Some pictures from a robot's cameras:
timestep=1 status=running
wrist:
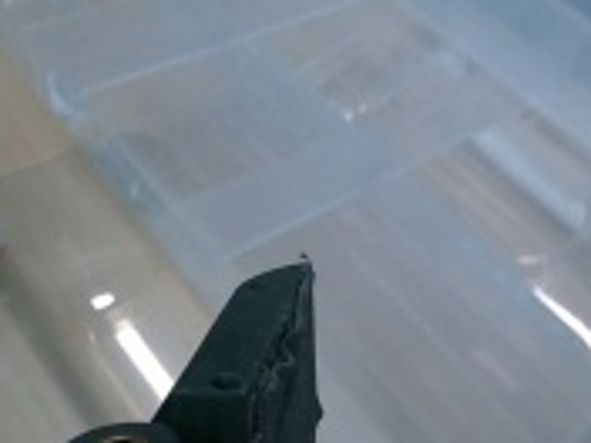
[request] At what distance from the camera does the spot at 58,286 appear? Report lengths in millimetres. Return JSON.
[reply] {"answer_mm": 340}
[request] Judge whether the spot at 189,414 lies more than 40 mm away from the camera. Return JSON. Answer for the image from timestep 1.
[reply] {"answer": true}
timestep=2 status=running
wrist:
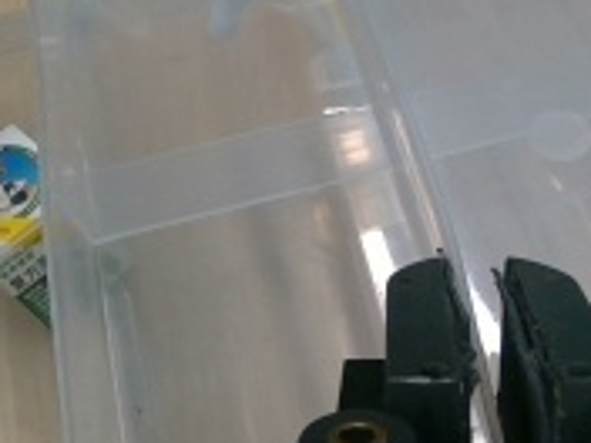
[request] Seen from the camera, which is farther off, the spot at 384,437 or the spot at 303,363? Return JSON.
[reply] {"answer": "spot at 303,363"}
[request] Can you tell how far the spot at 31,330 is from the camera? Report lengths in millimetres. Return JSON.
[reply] {"answer_mm": 322}
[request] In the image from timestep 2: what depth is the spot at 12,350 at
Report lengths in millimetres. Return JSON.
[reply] {"answer_mm": 318}
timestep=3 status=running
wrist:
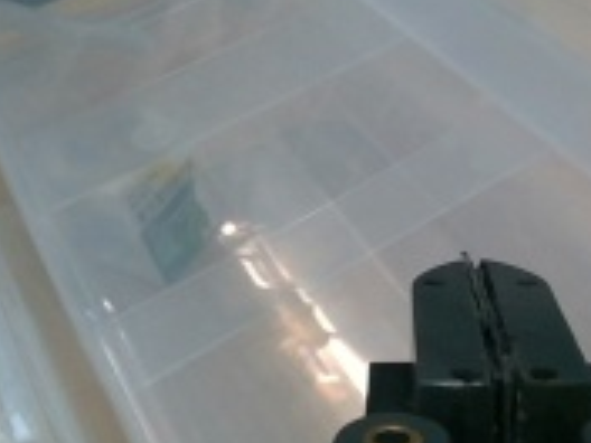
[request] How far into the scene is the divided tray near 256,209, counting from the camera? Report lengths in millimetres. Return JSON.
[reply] {"answer_mm": 344}
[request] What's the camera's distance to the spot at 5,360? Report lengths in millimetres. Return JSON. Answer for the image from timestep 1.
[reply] {"answer_mm": 315}
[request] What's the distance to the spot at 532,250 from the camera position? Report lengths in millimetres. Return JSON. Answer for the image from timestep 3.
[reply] {"answer_mm": 298}
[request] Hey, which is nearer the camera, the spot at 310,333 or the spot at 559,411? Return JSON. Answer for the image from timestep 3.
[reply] {"answer": "spot at 559,411"}
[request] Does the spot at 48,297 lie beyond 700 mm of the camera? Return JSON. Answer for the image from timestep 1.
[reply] {"answer": false}
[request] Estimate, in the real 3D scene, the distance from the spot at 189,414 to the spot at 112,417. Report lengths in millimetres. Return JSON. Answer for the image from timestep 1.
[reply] {"answer_mm": 241}
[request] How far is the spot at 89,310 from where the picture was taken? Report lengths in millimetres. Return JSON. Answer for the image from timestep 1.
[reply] {"answer_mm": 331}
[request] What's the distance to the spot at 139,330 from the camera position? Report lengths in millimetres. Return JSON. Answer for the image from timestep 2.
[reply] {"answer_mm": 319}
